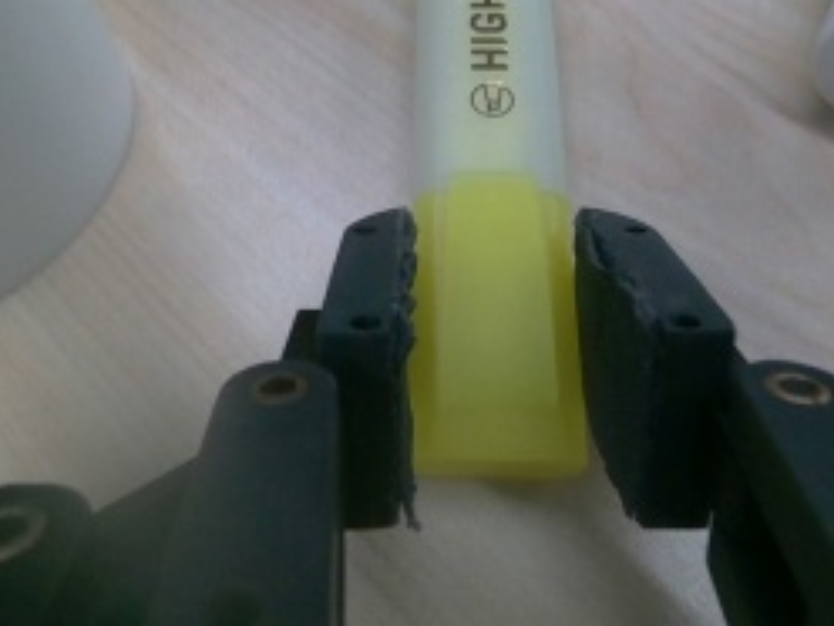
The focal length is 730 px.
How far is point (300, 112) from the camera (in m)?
0.138
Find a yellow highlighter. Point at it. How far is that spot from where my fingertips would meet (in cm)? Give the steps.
Where the fingertips would meet: pixel (486, 284), depth ≈ 11.2 cm
Yellow highlighter: pixel (496, 392), depth ≈ 8.7 cm
Forward = object depth − fingertip depth = 8.7 − 11.2 = -2.5 cm
Right of the fingertips ≈ -0.1 cm
Down from the fingertips ≈ 1.1 cm
Distance = √(forward² + right² + down²) = √((-2.5)² + (-0.1)² + 1.1²) = 2.7 cm
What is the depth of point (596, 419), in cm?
8.7
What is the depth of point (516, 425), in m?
0.085
